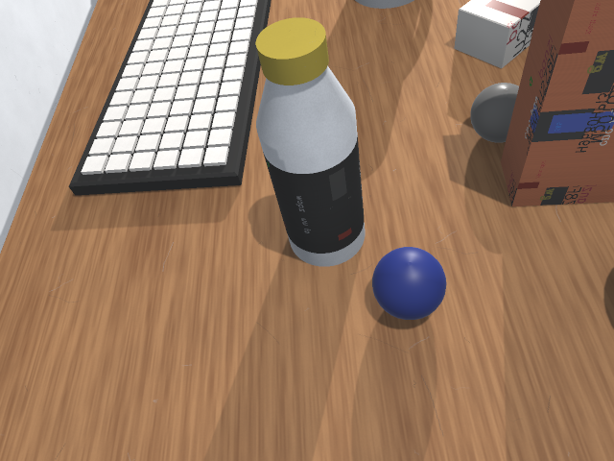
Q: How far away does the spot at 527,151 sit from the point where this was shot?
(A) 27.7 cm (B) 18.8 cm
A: A
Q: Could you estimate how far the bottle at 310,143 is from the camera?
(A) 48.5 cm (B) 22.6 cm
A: B
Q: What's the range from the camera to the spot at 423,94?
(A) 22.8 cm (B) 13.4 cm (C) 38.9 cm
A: C
